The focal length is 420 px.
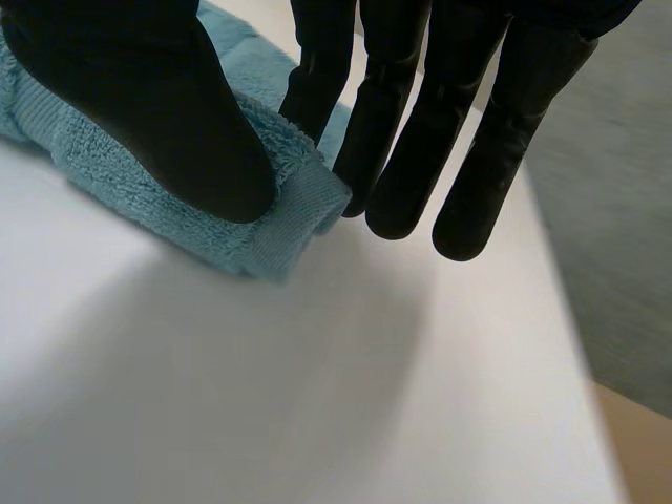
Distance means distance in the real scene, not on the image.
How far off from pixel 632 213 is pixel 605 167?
8.5cm

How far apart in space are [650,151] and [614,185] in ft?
0.19

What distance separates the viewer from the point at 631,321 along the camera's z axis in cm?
68.2

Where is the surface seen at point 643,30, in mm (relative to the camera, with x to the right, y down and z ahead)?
(373, -262, 493)

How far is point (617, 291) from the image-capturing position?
0.66 m

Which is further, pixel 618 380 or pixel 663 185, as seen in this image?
pixel 618 380

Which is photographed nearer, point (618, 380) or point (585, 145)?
point (585, 145)

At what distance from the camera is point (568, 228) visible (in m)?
0.64

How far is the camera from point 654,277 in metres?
0.64

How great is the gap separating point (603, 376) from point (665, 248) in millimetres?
274

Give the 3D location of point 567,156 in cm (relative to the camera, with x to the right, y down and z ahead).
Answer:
(33.6, -13.1, 58.7)

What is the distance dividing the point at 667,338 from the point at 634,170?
310 mm

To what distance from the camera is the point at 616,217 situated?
608 millimetres

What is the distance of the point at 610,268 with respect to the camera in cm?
64.9

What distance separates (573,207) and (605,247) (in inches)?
3.33

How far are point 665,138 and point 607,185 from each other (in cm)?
8.6

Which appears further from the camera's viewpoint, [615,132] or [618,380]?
[618,380]

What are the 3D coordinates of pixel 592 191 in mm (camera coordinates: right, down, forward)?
(381, -83, 600)

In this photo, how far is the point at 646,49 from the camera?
1.646 ft

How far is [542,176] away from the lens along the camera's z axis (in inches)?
24.05

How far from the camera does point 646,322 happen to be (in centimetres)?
67.5
